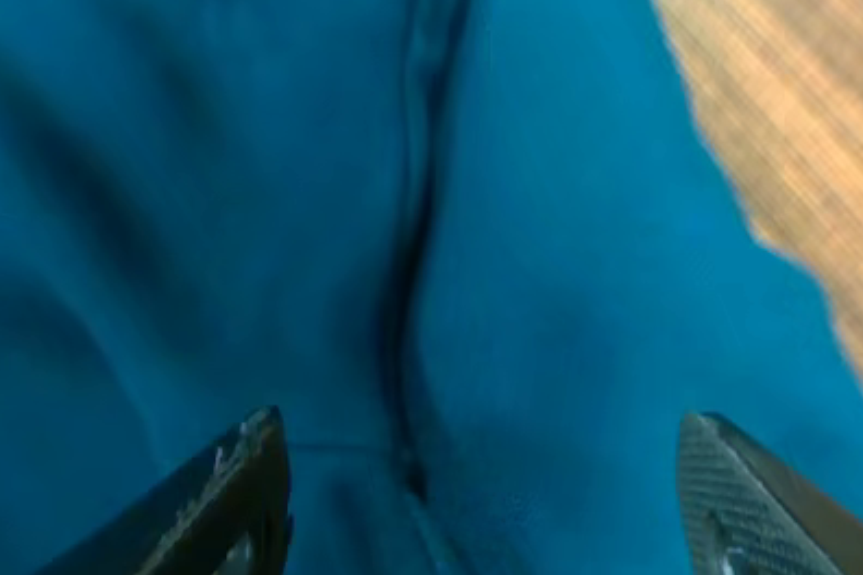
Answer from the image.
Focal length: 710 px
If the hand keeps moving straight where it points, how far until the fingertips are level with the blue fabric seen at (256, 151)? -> 0.080 m
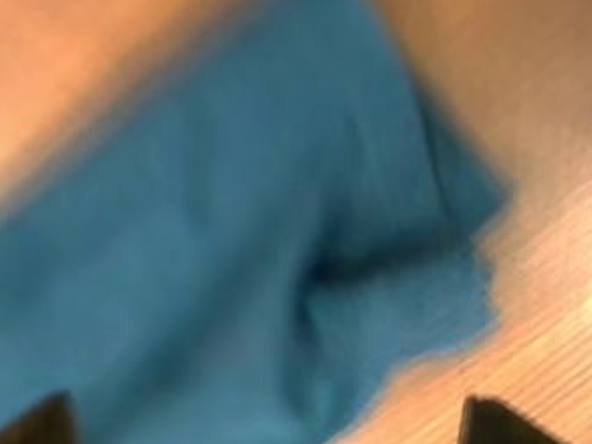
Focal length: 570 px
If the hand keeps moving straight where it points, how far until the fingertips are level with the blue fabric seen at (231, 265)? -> 0.121 m
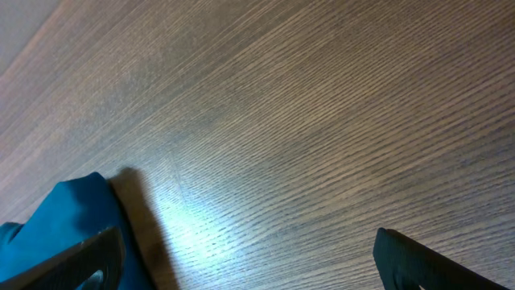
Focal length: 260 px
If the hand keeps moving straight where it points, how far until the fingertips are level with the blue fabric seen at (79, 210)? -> 0.102 m
